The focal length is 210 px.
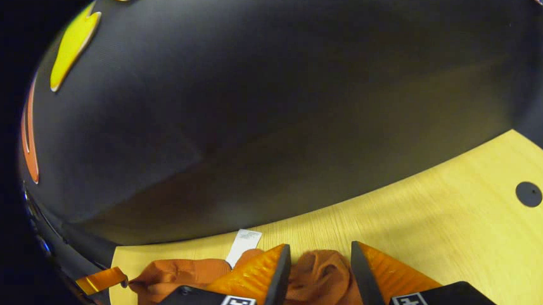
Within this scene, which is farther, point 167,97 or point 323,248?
point 323,248

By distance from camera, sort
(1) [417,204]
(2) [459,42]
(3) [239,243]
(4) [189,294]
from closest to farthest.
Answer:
(4) [189,294], (2) [459,42], (1) [417,204], (3) [239,243]

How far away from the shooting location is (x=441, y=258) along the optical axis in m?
0.131

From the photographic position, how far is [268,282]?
9.4 centimetres

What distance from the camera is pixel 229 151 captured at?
18.4 cm

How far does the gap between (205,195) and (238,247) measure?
0.123 meters

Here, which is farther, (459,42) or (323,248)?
(323,248)

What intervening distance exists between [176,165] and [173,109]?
69 millimetres

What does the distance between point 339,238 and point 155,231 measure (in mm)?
324

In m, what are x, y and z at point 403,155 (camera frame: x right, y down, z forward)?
(0.157, 0.003, 0.207)

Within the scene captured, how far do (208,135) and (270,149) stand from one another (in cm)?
5.8

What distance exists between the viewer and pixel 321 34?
4.47 inches

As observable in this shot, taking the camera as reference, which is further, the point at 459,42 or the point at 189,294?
the point at 459,42

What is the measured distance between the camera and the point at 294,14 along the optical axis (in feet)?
0.341

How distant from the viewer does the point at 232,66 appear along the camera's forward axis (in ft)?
0.424

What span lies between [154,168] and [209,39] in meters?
0.150

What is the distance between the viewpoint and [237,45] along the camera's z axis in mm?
119

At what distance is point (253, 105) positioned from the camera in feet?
0.501

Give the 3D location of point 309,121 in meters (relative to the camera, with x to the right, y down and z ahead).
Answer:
(0.031, -0.030, 0.166)

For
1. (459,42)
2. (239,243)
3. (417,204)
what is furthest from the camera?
(239,243)

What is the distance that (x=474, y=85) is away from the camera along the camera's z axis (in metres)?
0.127

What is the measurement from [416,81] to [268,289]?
0.687 feet

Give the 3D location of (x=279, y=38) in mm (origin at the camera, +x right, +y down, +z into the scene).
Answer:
(0, -86, 116)
